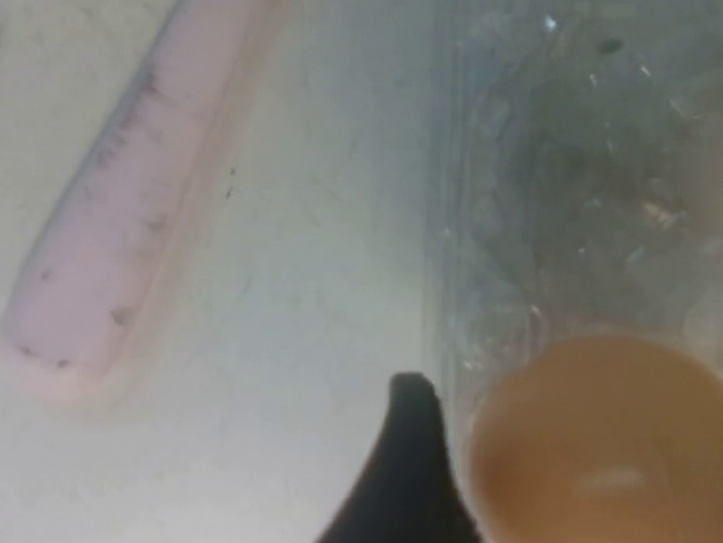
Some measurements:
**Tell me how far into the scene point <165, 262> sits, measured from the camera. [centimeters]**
I'd estimate 14.6 cm.

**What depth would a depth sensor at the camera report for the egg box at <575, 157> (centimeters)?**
About 14.6 cm.

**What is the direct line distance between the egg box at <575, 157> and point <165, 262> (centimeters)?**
roughly 7.9 cm

